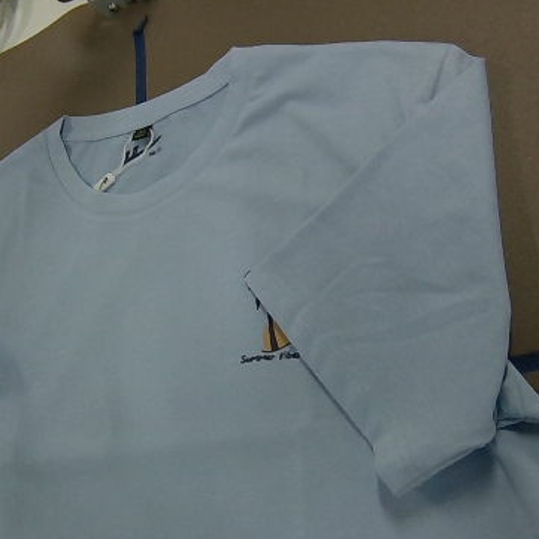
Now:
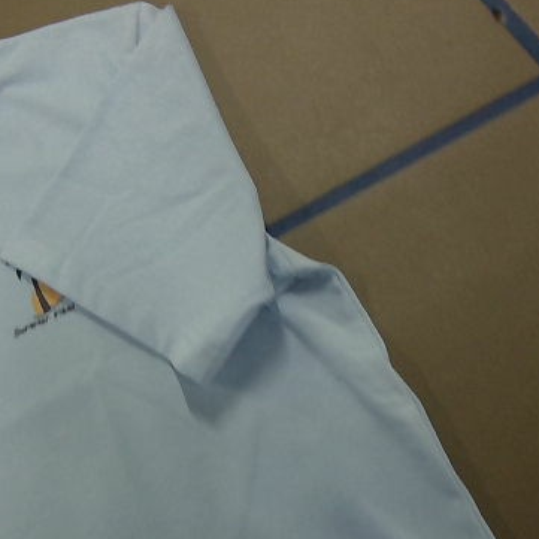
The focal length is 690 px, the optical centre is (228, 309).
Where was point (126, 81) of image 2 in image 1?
[410, 135]
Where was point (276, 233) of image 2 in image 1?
[520, 366]
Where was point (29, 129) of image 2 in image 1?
[301, 155]
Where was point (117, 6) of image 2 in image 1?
[423, 41]
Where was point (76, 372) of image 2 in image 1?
[286, 421]
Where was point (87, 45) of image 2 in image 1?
[381, 79]
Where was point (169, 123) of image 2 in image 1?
[442, 198]
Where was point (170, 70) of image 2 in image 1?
[460, 139]
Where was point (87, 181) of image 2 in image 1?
[343, 232]
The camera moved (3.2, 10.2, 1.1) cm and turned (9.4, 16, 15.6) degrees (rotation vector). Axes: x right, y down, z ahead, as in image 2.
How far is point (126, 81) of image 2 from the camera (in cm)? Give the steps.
Same point in image 1: (410, 135)
Lens distortion: small
Without the rotation = (410, 135) rotated by (-9.4, -16, -15.6) degrees = (178, 239)
Parallax in y = 239 - 81 = 158 px
Pixels from centre = 239 - 309 = -70 px
Depth = (focal length * move down - pixels from centre * move ahead) / parallax = (690 * 10.2 - (-70) * 1.1) / 158 = (7038 - (-77)) / 158 = 7115 / 158 = 45.0 cm
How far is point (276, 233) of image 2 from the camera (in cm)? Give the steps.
Same point in image 1: (520, 366)
Lens distortion: small
Without the rotation = (520, 366) rotated by (-9.4, -16, -15.6) degrees = (336, 421)
Parallax in y = 421 - 233 = 188 px
Pixels from centre = 421 - 309 = 112 px
Depth = (focal length * move down - pixels from centre * move ahead) / parallax = (690 * 10.2 - 112 * 1.1) / 188 = (7038 - 123.2) / 188 = 6914.8 / 188 = 36.8 cm
